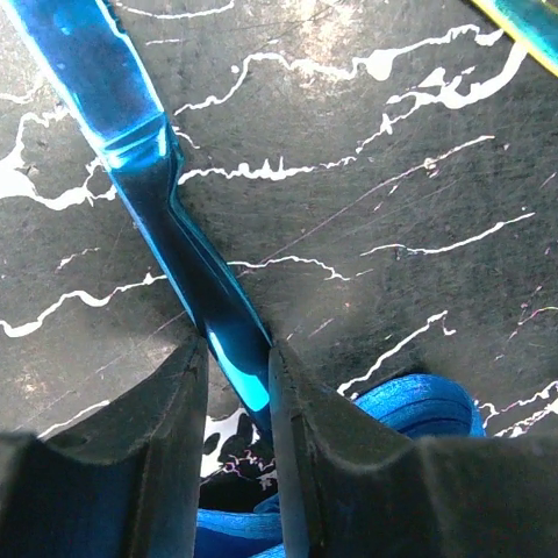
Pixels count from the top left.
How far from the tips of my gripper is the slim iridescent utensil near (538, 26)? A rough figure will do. Around 0.12 m, I'd say.
